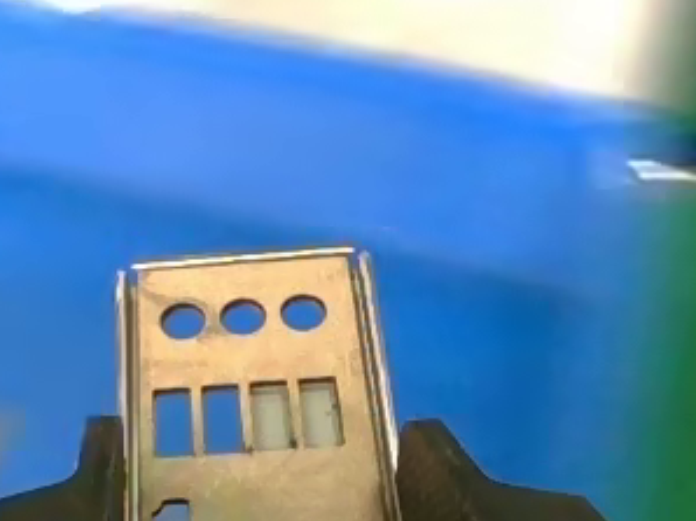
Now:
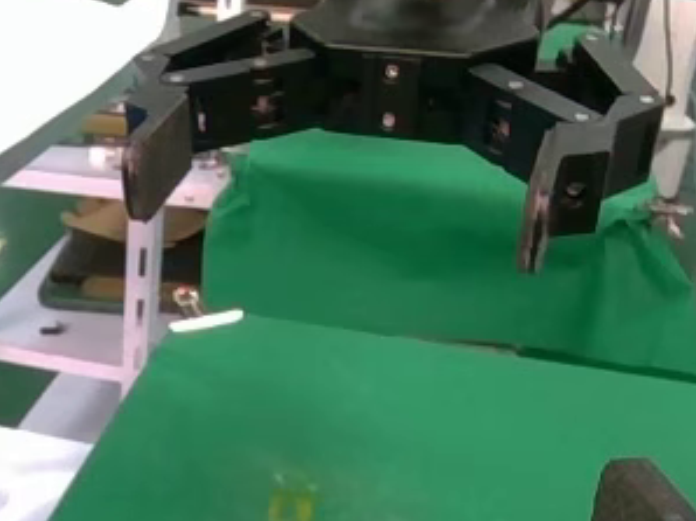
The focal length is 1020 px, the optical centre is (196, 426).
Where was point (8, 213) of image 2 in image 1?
hidden
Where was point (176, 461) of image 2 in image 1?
out of view
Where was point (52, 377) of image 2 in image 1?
hidden
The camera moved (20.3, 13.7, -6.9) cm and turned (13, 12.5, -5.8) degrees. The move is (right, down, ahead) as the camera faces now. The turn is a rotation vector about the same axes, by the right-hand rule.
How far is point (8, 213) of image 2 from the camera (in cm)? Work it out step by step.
In image 1: hidden, so can't triangulate
Estimated depth ~ 285.4 cm
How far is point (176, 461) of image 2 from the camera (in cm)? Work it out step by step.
In image 1: out of view, so can't triangulate
Estimated depth ~ 79.8 cm
